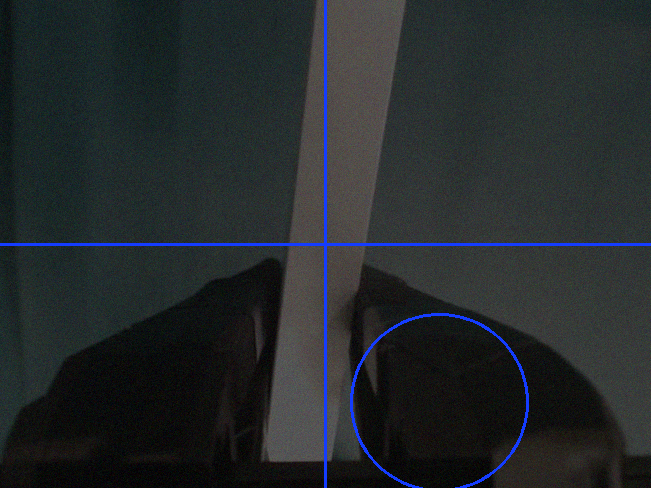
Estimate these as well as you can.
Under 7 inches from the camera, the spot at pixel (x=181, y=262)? nope
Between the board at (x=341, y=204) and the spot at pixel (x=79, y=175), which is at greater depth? Of the pair the board at (x=341, y=204) and the spot at pixel (x=79, y=175), the one farther out is the spot at pixel (x=79, y=175).
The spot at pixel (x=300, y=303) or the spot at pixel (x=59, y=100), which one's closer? Between the spot at pixel (x=59, y=100) and the spot at pixel (x=300, y=303), the one closer to the camera is the spot at pixel (x=300, y=303).
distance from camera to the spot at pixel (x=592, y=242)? The camera is separated from the spot at pixel (x=592, y=242) by 15.2 inches.
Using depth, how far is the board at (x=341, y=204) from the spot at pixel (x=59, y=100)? The distance of the board at (x=341, y=204) from the spot at pixel (x=59, y=100) is about 11.0 inches.
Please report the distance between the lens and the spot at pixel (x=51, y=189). From the lens, the spot at pixel (x=51, y=189) is about 14.6 inches away.
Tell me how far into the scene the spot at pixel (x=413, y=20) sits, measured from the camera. The spot at pixel (x=413, y=20) has a depth from the camera of 13.3 inches.
